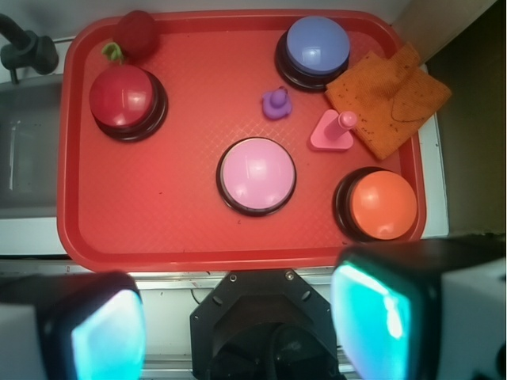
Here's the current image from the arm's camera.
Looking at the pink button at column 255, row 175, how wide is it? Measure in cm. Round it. 8 centimeters.
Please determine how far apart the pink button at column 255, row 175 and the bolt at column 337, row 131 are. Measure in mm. 94 millimeters.
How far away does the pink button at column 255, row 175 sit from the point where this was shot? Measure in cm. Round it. 26 centimeters.
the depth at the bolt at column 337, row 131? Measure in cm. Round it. 26 centimeters.
